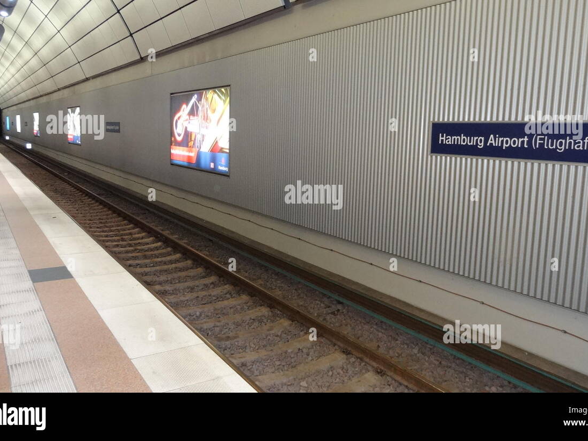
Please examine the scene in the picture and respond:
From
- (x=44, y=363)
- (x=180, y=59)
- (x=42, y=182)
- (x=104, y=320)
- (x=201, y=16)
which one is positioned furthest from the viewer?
(x=42, y=182)

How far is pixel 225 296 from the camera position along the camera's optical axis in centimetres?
639

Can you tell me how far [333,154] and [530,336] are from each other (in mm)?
3636

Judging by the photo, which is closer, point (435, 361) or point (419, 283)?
point (435, 361)

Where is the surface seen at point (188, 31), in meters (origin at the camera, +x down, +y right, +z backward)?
(-4.27, -2.37, -10.54)

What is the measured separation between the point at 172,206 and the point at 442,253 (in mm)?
9194

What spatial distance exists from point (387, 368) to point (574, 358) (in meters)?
1.71

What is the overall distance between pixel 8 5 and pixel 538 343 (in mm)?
14819

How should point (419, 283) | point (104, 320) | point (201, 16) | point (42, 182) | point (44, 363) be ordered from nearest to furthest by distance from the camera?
point (44, 363) < point (104, 320) < point (419, 283) < point (201, 16) < point (42, 182)

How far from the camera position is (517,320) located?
4.58 metres

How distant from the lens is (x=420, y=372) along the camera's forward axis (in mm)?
4339

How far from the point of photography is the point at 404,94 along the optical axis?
18.2ft

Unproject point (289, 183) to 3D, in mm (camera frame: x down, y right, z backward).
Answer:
(-631, -69, -7858)

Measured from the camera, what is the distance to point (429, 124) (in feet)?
17.3

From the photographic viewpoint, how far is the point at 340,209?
6762mm

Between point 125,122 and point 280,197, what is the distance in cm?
950

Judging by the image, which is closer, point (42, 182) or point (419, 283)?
point (419, 283)

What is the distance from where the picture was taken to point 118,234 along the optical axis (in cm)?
976

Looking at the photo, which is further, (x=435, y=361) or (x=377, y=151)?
(x=377, y=151)

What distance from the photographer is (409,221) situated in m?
5.63

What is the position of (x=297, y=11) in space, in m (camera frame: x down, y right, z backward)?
(-3.37, 0.06, -7.44)

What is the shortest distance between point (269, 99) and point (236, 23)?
1.80 meters
